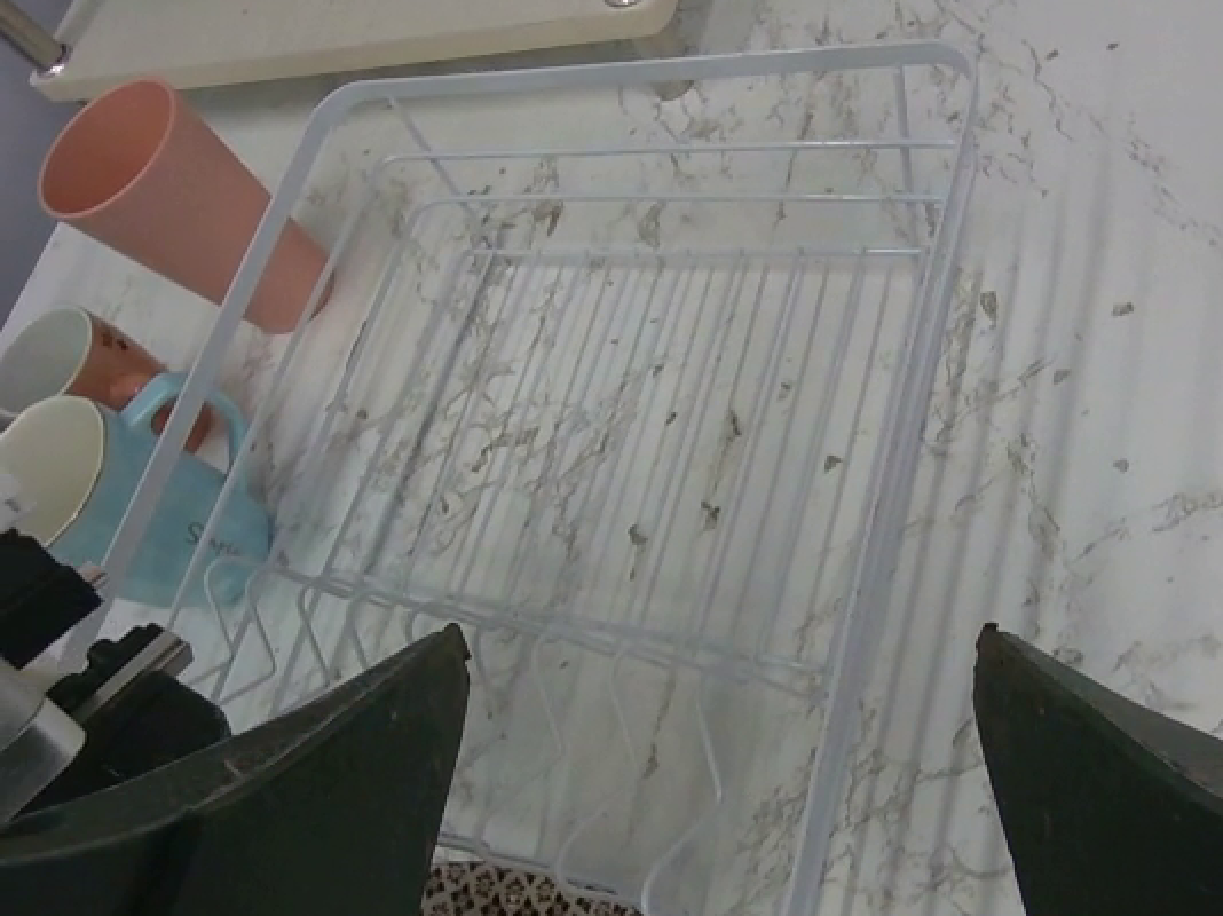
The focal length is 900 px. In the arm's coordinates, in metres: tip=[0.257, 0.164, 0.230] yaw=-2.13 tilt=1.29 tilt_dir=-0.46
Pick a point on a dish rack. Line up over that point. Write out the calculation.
Dish rack: pixel (690, 438)
Going straight down, the gripper lands at: (910, 799)
Error right in the picture ~ -0.087 m
Error up in the picture ~ 0.169 m
Picture right, in the arm's axes = (cos(yaw), sin(yaw)) = (cos(-2.13), sin(-2.13)) = (-0.531, -0.848)
Picture up, in the arm's axes = (-sin(yaw), cos(yaw)) = (0.848, -0.531)
Move = error right * picture right + error up * picture up = -0.087 * (-0.531, -0.848) + 0.169 * (0.848, -0.531) = (0.190, -0.016) m
New position = tip + move = (0.257, 0.164) + (0.190, -0.016) = (0.447, 0.148) m
Length of the move = sqrt(0.190**2 + (-0.016)**2) = 0.191 m
Lined up already (within 0.02 m)? 0.191 >= 0.02, so no
